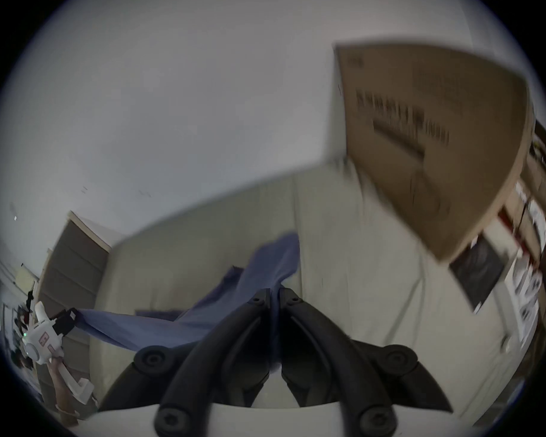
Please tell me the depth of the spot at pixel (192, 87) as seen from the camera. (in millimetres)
approximately 404 millimetres

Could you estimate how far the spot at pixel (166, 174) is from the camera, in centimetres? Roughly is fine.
approximately 60 centimetres

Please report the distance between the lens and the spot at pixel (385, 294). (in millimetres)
approximately 290 millimetres

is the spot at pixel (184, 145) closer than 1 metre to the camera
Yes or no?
yes

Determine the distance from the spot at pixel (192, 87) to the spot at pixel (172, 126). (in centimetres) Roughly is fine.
approximately 15 centimetres

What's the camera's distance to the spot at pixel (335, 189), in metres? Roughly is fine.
approximately 0.54 metres

